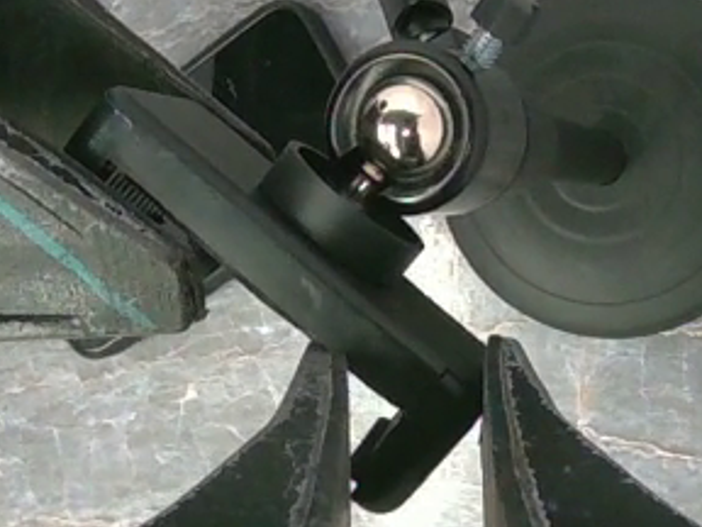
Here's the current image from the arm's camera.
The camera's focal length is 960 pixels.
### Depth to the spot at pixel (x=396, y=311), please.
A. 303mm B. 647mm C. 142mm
C.

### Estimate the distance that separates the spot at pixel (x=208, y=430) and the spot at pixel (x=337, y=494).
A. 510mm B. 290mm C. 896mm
B.

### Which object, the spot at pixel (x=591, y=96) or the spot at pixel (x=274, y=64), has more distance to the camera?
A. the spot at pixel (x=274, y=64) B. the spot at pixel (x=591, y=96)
A.

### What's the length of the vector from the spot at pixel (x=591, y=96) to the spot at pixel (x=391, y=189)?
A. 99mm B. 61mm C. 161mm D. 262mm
C.

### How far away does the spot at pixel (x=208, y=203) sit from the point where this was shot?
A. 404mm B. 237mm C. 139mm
C.

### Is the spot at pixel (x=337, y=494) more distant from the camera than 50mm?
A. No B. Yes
B.

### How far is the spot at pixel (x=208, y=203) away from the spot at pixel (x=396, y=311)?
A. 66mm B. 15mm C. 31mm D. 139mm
C.

